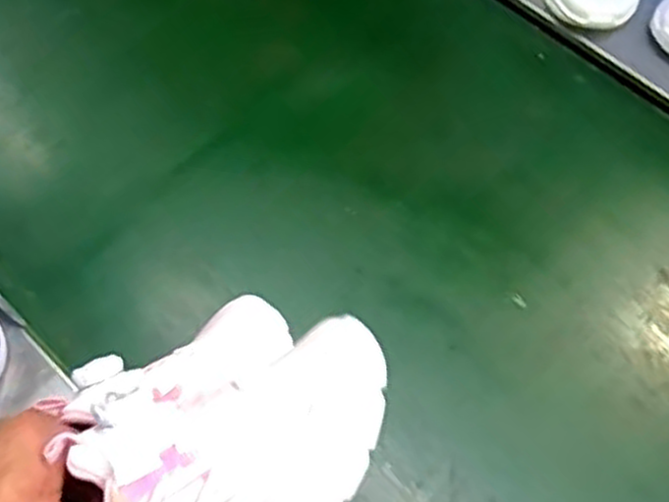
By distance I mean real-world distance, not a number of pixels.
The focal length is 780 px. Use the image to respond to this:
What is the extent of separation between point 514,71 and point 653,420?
337mm

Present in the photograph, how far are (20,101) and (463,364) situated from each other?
0.486 metres

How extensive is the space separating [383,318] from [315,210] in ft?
0.387

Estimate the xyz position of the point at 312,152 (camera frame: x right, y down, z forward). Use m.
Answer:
(-0.021, -0.095, 0.745)

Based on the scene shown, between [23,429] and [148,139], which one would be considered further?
[148,139]

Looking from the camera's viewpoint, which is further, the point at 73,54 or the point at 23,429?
the point at 73,54

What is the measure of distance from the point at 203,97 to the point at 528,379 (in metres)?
0.390

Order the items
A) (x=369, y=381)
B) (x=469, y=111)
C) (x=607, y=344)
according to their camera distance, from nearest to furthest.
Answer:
(x=369, y=381) → (x=607, y=344) → (x=469, y=111)

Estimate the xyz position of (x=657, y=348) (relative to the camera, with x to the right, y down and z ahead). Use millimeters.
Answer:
(263, 77, 698)

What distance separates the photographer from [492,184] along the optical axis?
73.4 cm

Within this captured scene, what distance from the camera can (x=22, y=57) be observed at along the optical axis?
753mm

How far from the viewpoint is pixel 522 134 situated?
759mm

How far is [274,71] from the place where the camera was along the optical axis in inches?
30.42

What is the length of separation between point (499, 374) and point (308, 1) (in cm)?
41.5

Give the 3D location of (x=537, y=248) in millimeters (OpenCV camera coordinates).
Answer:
(174, -5, 714)

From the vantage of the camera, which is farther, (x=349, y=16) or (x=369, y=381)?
(x=349, y=16)

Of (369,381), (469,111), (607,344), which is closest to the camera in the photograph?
(369,381)

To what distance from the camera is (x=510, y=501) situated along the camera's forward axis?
651mm

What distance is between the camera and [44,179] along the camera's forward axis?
0.719m

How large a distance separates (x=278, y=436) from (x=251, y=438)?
0.040ft

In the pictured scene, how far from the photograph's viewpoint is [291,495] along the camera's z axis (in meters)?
0.345

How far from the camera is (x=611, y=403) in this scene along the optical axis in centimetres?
68.2

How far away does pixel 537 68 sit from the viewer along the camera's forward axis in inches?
31.19
